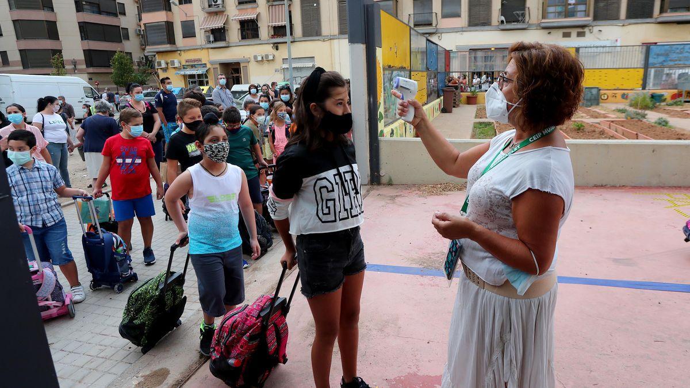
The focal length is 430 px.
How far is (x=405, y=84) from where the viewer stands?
2.33 metres

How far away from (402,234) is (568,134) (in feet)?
28.9

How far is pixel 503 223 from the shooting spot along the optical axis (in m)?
1.70

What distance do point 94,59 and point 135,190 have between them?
165 ft

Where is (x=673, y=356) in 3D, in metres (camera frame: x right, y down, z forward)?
(2.22, 1.10, 2.94)

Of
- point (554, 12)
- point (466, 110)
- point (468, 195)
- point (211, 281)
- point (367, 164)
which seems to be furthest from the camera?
point (554, 12)

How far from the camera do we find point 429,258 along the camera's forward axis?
4.64 metres

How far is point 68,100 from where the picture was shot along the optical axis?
2153cm

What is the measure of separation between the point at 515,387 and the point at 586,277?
2787mm

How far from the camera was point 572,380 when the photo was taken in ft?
9.03

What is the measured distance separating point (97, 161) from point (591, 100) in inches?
912

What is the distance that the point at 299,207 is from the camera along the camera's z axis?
2264 mm

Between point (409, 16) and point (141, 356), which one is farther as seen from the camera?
point (409, 16)

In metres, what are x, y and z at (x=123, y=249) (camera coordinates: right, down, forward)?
(-2.30, 0.58, 4.51)

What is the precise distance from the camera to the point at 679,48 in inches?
840

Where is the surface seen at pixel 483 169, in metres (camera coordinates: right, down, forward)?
(0.60, -0.11, 1.89)

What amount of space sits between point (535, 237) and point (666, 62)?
26.3 m

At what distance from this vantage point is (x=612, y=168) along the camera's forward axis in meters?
6.90

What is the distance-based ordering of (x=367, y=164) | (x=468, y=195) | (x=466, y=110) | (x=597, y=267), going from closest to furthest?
1. (x=468, y=195)
2. (x=597, y=267)
3. (x=367, y=164)
4. (x=466, y=110)

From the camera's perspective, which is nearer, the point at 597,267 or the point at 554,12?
the point at 597,267

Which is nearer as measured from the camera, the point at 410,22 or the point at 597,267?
the point at 597,267

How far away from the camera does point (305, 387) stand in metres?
2.78

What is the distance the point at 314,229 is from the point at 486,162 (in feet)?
2.95
